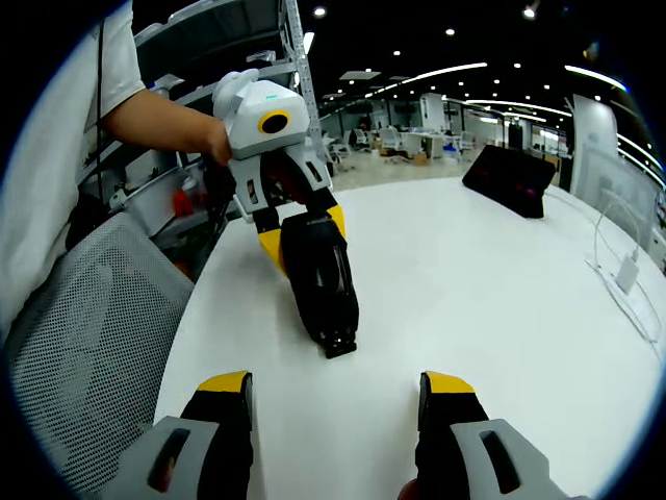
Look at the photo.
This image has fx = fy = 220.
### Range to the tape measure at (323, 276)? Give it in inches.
That's 5.9 in.

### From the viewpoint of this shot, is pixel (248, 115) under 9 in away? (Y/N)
Y

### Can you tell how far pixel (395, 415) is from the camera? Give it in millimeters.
Close to 112 mm.

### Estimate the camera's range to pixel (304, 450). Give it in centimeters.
Its depth is about 9.8 cm.

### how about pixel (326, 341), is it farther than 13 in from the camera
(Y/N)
N

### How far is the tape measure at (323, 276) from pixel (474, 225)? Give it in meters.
About 0.270 m, straight-line.

